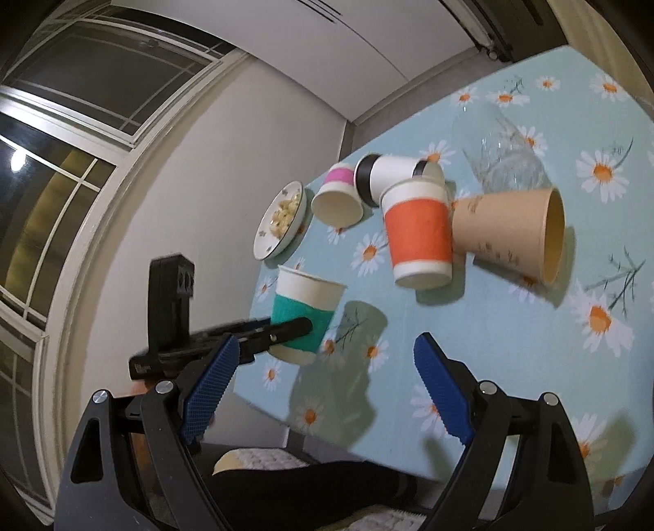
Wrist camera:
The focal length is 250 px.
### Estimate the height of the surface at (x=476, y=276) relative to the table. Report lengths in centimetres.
0.0 cm.

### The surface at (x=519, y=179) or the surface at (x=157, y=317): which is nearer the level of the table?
The surface at (x=519, y=179).

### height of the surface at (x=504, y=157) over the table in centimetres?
6.2 cm.

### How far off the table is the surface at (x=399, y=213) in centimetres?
6.3 cm.

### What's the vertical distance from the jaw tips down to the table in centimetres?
13.1 cm.

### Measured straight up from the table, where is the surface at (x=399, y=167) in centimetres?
5.9 cm.

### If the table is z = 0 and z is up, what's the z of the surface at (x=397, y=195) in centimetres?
6.8 cm.

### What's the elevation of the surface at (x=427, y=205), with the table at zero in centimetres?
5.4 cm.

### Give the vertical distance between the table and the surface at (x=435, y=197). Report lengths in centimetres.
4.8 cm.

